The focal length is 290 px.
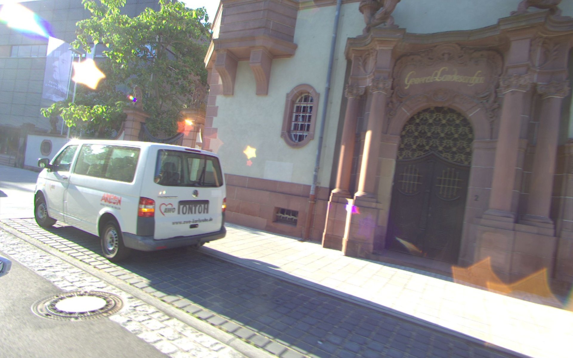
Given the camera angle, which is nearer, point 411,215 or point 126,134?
point 411,215

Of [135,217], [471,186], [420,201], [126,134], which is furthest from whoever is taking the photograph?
[126,134]

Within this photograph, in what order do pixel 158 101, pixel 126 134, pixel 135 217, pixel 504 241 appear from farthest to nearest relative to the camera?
pixel 158 101 → pixel 126 134 → pixel 504 241 → pixel 135 217

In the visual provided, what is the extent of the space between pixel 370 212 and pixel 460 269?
230cm

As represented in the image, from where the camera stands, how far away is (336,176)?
7.80m

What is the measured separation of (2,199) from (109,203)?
285 inches

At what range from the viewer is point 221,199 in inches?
221

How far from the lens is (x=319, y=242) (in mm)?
8076

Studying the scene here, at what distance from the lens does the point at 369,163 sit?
698cm

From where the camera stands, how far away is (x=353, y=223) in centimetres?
689

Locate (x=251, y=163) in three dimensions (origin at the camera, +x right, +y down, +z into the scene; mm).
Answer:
(-1164, -707, 9323)

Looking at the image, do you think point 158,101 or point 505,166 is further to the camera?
point 158,101

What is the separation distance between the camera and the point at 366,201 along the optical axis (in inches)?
271

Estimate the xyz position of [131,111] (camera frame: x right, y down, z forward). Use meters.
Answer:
(-7.64, -3.55, 14.41)

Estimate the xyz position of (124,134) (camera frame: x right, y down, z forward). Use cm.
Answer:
(-825, -255, 1483)

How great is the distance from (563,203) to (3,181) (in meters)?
19.3

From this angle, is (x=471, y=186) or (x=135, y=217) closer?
(x=135, y=217)

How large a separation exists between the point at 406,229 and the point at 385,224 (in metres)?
0.61

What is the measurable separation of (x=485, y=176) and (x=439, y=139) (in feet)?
4.56

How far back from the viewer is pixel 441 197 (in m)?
7.31

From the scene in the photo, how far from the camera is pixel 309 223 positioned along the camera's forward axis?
26.6ft

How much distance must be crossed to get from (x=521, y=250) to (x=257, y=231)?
20.4ft

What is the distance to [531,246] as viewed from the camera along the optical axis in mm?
5751
